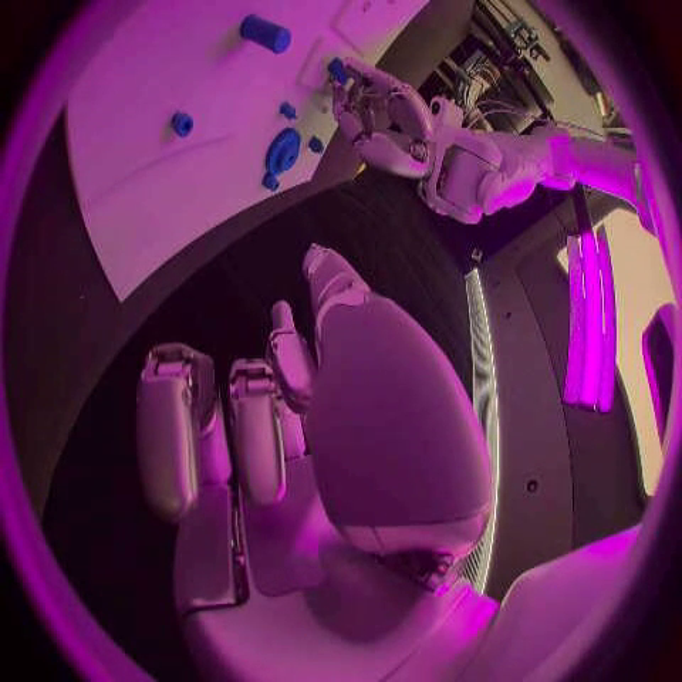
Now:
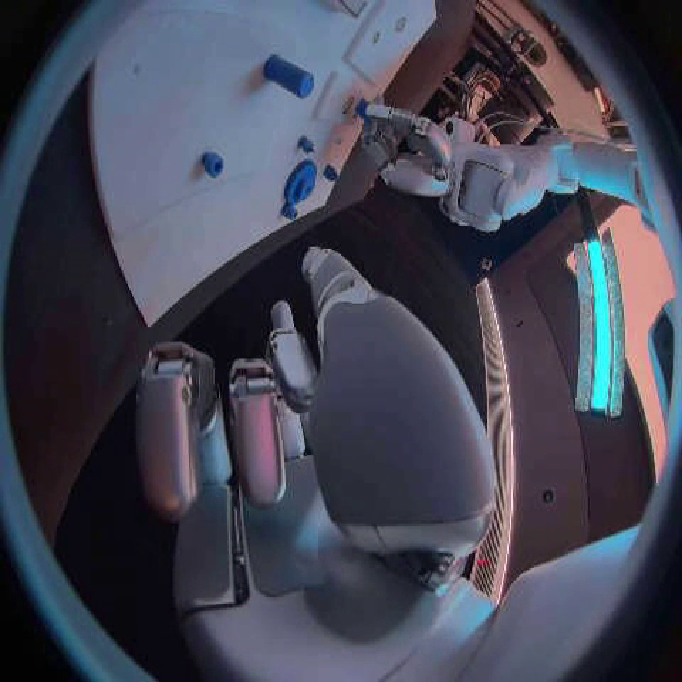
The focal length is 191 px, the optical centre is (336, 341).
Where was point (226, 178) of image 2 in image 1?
[200, 140]
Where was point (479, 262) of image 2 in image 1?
[469, 251]
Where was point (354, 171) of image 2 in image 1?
[343, 146]
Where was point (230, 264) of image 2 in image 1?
[208, 236]
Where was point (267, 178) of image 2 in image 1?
[246, 144]
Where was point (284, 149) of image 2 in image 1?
[264, 114]
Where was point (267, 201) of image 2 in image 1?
[247, 169]
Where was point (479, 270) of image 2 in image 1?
[469, 260]
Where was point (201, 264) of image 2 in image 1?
[174, 234]
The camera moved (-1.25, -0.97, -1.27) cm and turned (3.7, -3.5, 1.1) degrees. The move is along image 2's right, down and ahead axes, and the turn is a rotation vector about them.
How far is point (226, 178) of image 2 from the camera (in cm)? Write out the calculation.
Same point in image 1: (200, 140)
Lens distortion: too large to triangulate
Estimated depth: about 13.2 cm
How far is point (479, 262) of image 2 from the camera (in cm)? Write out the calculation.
Same point in image 1: (469, 251)
Lens distortion: too large to triangulate
Estimated depth: about 210.1 cm
